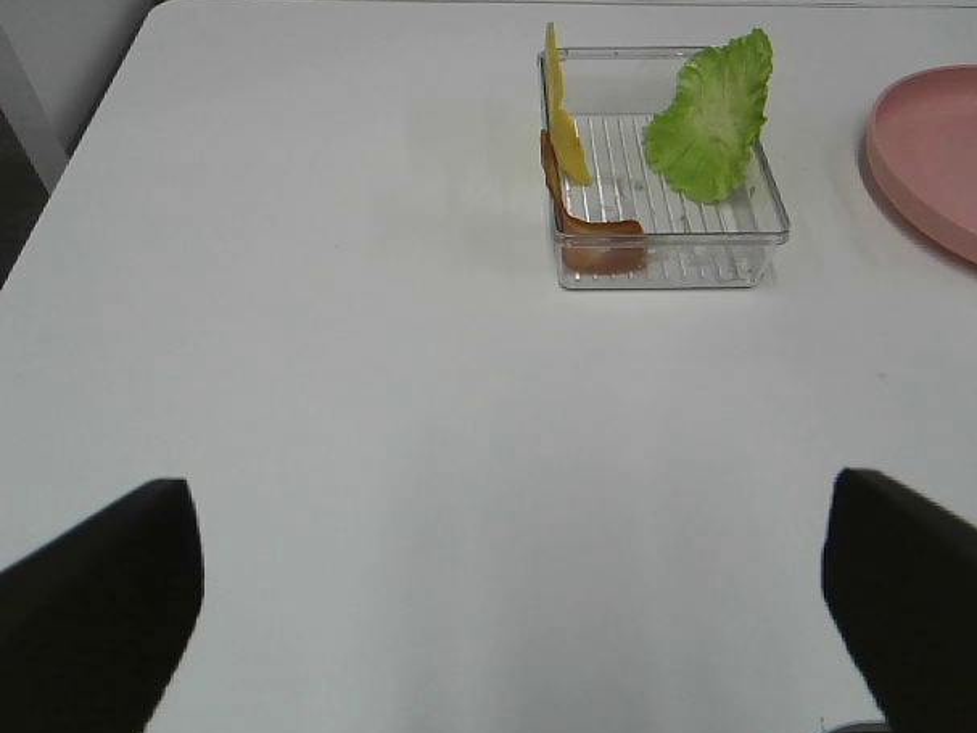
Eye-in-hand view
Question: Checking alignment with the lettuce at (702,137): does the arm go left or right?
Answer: right

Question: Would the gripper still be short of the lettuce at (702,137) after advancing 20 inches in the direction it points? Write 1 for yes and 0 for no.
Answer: 0

